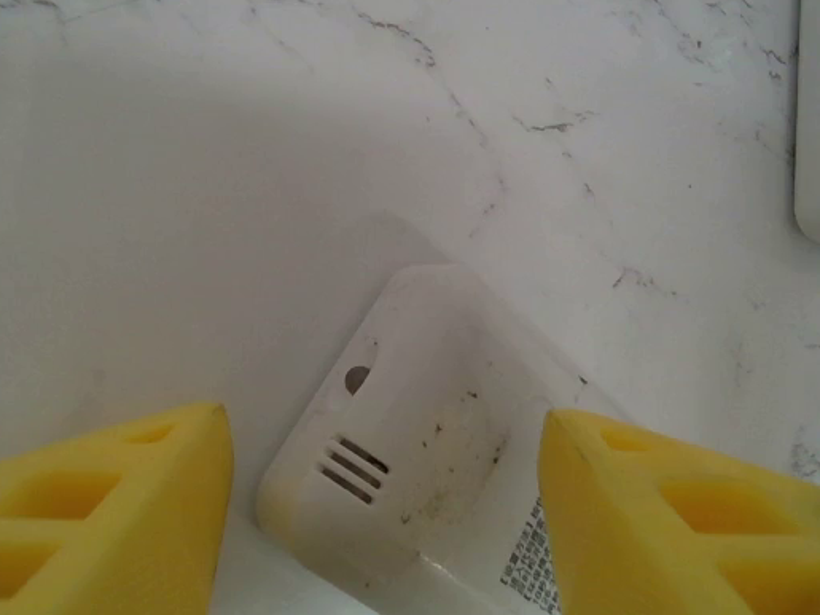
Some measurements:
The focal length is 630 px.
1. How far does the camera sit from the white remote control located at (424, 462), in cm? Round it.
That's 9 cm.
